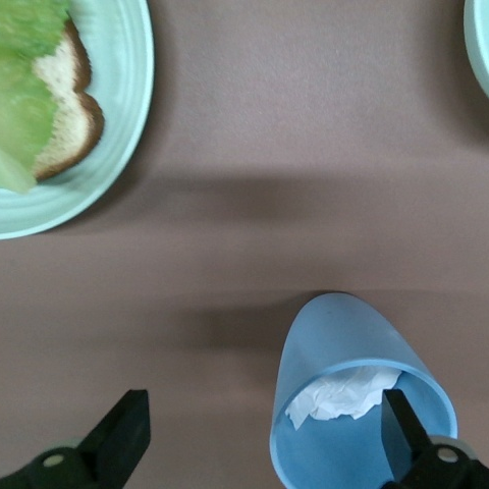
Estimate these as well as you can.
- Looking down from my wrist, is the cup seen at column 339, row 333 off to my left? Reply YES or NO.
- NO
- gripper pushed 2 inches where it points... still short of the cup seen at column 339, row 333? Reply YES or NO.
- NO
